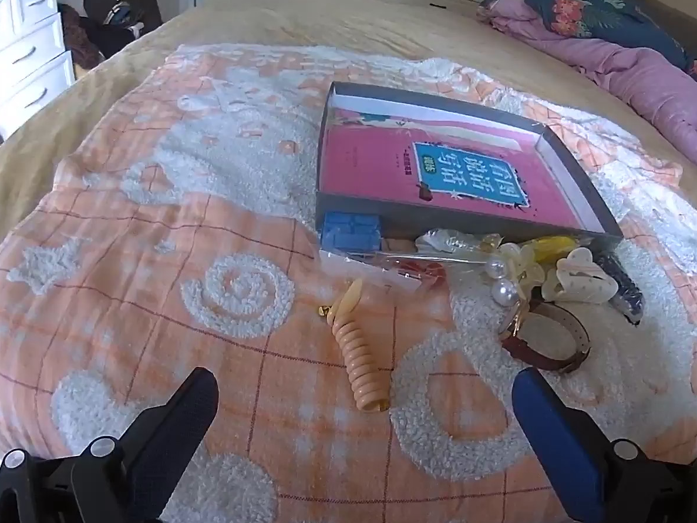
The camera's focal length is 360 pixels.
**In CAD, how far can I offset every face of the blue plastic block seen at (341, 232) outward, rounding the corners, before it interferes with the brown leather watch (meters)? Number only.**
0.105

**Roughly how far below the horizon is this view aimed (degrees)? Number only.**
48

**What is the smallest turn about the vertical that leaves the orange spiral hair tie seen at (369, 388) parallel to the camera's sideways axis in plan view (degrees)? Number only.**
76

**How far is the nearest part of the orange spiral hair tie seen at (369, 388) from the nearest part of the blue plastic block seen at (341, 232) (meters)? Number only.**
0.040

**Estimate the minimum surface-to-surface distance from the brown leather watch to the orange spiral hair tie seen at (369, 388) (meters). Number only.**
0.090

